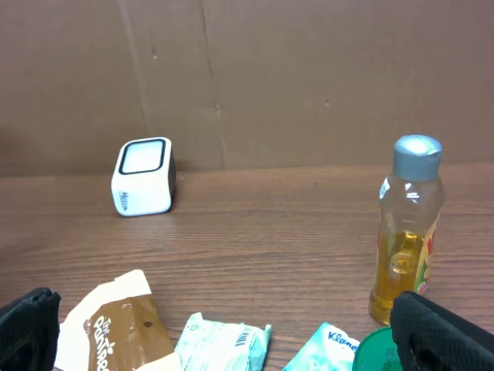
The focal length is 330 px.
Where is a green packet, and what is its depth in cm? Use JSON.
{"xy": [218, 345], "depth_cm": 27.1}
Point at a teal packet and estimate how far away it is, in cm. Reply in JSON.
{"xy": [325, 355], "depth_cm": 24.5}
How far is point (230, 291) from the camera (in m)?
0.356
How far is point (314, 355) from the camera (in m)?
0.247
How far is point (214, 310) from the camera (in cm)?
33.4
